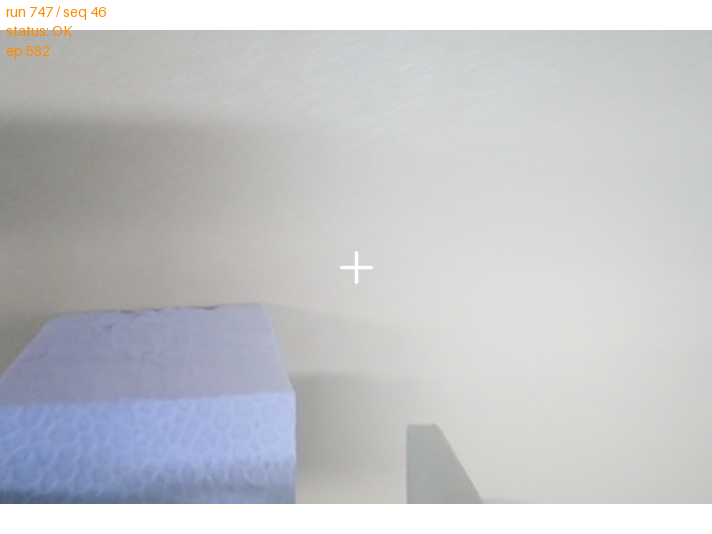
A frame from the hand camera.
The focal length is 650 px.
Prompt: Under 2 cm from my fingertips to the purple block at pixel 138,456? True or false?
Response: false

